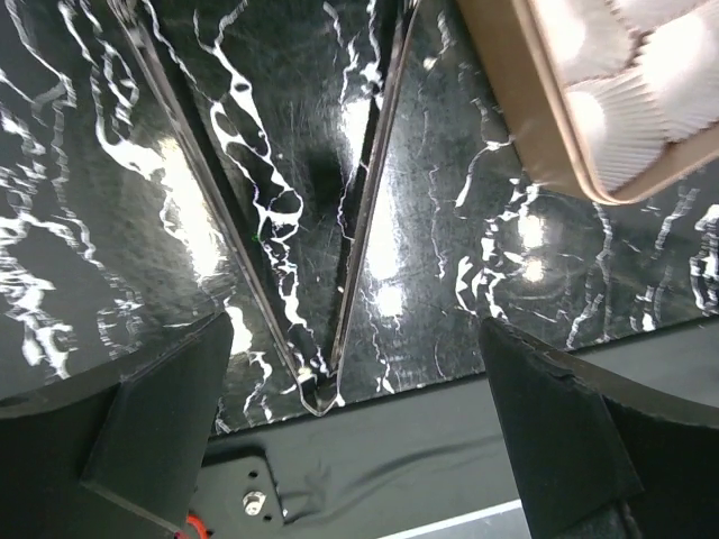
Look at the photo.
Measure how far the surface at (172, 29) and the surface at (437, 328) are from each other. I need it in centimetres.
It's about 21.9cm.
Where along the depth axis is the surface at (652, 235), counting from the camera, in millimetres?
Roughly 287mm.
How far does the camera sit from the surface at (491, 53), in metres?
It's 0.218m away.
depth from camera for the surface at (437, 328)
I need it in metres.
About 0.283m from the camera.
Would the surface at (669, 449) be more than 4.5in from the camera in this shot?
no
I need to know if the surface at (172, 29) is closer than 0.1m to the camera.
no
